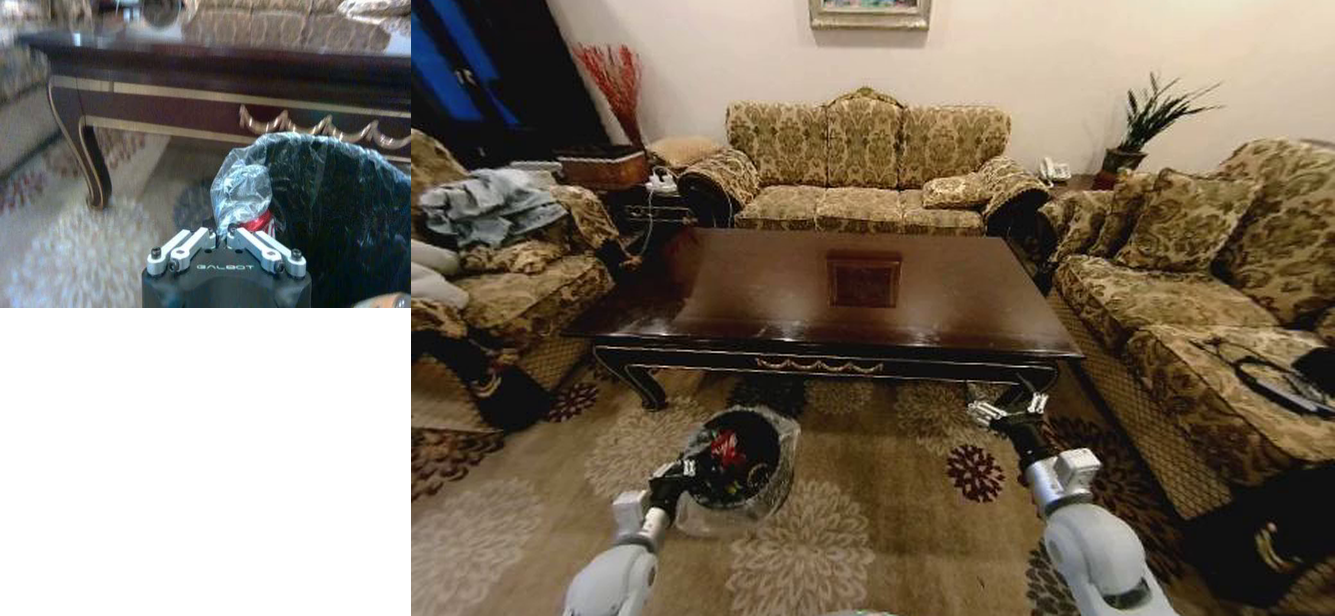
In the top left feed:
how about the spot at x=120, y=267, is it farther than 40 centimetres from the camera yes
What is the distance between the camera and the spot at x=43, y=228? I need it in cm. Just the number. 81.8
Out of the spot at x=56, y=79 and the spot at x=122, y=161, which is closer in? spot at x=56, y=79
